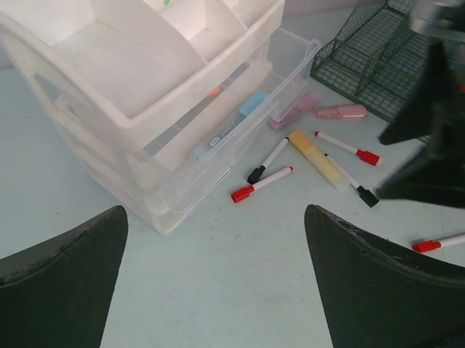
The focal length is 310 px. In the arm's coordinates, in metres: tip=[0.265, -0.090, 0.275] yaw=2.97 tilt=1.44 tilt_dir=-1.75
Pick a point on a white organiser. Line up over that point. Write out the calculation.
White organiser: pixel (121, 61)
Spot straight below the gripper: (214, 306)
Error right in the picture ~ -0.087 m
Error up in the picture ~ 0.187 m
Picture right, in the arm's axes = (cos(yaw), sin(yaw)) = (cos(2.97), sin(2.97)) = (-0.985, 0.171)
Picture up, in the arm's axes = (-sin(yaw), cos(yaw)) = (-0.171, -0.985)
Move = error right * picture right + error up * picture up = -0.087 * (-0.985, 0.171) + 0.187 * (-0.171, -0.985) = (0.054, -0.199) m
Goal = tip + move = (0.265, -0.090) + (0.054, -0.199) = (0.319, -0.289) m
Length of the move = sqrt(0.054**2 + (-0.199)**2) = 0.206 m
Already lined up (within 0.02 m)? 0.206 >= 0.02, so no
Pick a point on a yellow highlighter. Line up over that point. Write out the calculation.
Yellow highlighter: pixel (299, 141)
Spot straight below the gripper: (214, 306)
Error right in the picture ~ 0.134 m
Error up in the picture ~ 0.238 m
Picture right, in the arm's axes = (cos(yaw), sin(yaw)) = (cos(2.97), sin(2.97)) = (-0.985, 0.171)
Picture up, in the arm's axes = (-sin(yaw), cos(yaw)) = (-0.171, -0.985)
Move = error right * picture right + error up * picture up = 0.134 * (-0.985, 0.171) + 0.238 * (-0.171, -0.985) = (-0.173, -0.212) m
Goal = tip + move = (0.265, -0.090) + (-0.173, -0.212) = (0.092, -0.302) m
Length of the move = sqrt((-0.173)**2 + (-0.212)**2) = 0.274 m
Already lined up (within 0.02 m)? 0.274 >= 0.02, so no
